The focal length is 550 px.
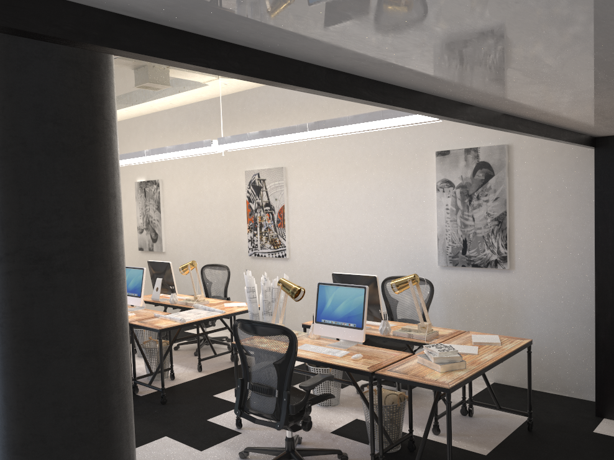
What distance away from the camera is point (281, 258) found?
7.29 metres

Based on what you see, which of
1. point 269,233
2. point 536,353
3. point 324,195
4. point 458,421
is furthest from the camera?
point 269,233

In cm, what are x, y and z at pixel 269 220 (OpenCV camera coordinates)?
(-50, -12, 734)

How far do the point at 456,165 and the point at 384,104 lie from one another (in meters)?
3.62

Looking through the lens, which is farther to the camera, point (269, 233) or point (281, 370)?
point (269, 233)

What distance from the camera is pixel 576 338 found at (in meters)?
4.93

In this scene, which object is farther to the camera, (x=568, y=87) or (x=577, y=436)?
(x=577, y=436)

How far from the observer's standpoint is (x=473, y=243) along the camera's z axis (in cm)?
547

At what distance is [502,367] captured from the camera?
539 centimetres

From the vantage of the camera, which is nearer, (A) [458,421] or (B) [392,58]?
(B) [392,58]

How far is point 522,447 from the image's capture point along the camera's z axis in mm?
4000

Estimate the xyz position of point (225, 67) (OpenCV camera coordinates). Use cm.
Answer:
(-22, -45, 153)

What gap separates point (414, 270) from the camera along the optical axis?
5984 mm

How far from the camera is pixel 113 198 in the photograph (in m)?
2.12

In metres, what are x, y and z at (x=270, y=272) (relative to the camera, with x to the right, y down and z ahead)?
(-0.49, 0.57, 7.45)

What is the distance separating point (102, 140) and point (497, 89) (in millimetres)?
1619

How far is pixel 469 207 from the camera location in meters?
5.48

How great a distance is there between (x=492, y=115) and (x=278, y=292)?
2.30 metres

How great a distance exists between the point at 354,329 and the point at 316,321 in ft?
1.22

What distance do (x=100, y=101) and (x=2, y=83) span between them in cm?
32

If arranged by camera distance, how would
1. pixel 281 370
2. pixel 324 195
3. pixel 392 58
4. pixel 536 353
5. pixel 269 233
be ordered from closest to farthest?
1. pixel 392 58
2. pixel 281 370
3. pixel 536 353
4. pixel 324 195
5. pixel 269 233

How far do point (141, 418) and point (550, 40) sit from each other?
4452mm

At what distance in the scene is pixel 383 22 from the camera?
142 centimetres
